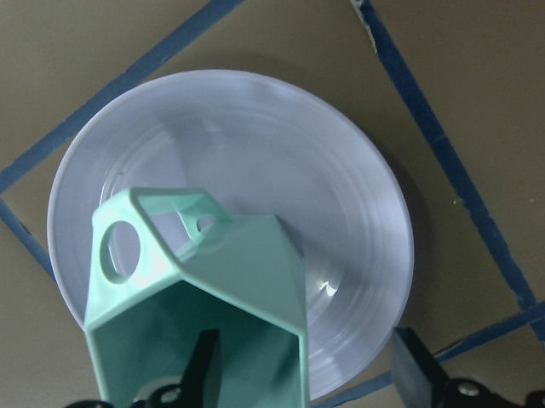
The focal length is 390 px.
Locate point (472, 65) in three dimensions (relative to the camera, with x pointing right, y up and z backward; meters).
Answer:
(0.095, 0.067, -0.189)

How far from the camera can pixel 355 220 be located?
210 mm

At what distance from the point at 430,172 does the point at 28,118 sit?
0.743ft

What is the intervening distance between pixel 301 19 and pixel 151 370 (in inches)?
6.84

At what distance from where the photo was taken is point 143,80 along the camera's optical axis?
0.212 m

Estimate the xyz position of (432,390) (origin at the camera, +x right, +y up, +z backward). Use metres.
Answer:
(0.045, -0.053, -0.113)

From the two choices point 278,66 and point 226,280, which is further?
point 278,66

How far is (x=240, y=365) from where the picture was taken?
0.180 metres

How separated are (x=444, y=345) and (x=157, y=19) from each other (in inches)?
9.62

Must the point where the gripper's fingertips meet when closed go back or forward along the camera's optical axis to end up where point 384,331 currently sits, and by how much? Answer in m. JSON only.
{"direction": "forward", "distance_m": 0.052}

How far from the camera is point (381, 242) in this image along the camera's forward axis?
8.15 inches

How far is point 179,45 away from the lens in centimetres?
20.5

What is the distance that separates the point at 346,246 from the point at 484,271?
7.9 centimetres

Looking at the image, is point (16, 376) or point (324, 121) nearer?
point (324, 121)

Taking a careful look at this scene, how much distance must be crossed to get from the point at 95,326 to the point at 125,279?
0.019 m

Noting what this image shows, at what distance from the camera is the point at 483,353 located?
0.770 ft

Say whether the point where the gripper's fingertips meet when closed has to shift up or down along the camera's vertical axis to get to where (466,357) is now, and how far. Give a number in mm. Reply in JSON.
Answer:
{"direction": "down", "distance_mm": 34}

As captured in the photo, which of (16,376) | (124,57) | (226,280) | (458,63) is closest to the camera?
(226,280)

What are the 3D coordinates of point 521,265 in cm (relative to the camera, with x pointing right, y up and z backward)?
(13.6, -3.3, -21.6)

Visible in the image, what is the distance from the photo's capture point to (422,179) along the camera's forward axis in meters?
0.208

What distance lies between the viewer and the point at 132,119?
0.676ft

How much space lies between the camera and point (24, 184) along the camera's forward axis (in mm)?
239

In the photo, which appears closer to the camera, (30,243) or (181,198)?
(181,198)

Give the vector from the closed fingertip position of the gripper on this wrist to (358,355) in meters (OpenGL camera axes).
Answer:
(0.035, -0.027, -0.061)

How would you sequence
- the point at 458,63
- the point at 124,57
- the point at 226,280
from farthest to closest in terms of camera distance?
the point at 124,57 > the point at 458,63 > the point at 226,280

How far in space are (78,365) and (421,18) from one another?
0.978 feet

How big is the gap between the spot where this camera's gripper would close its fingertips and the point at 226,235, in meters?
0.061
